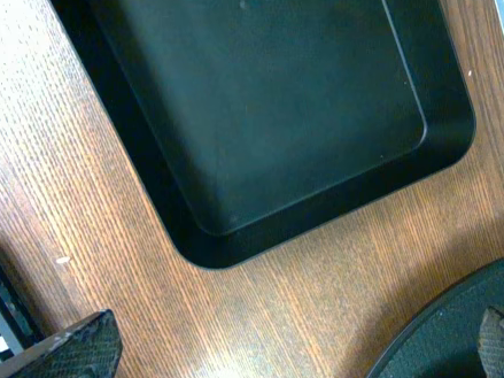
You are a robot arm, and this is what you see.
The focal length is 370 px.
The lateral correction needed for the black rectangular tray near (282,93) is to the left.
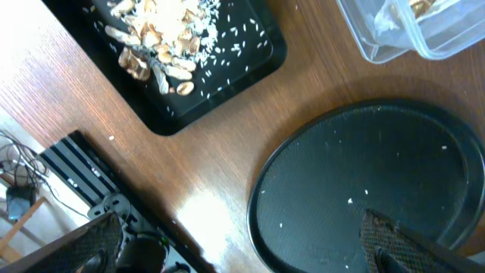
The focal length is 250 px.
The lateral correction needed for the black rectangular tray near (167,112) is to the left.
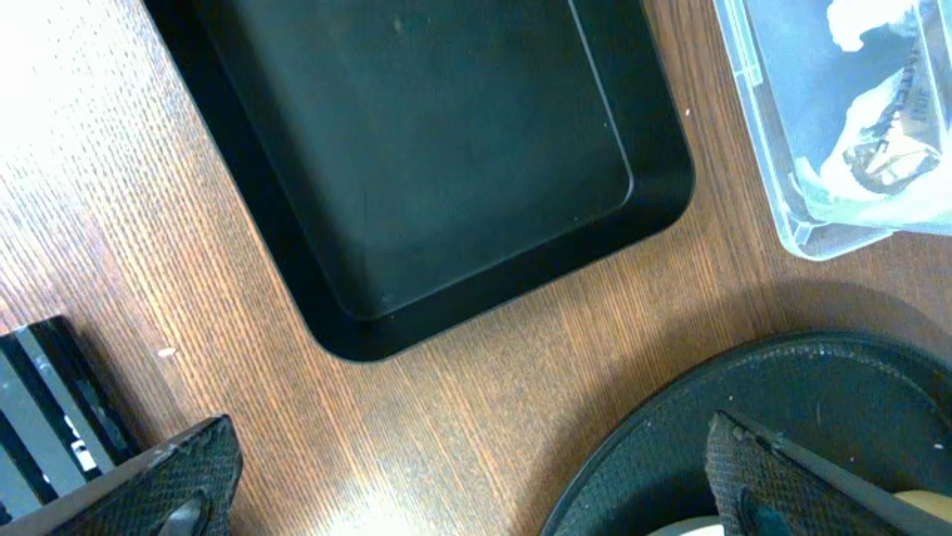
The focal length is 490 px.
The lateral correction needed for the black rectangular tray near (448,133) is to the left.
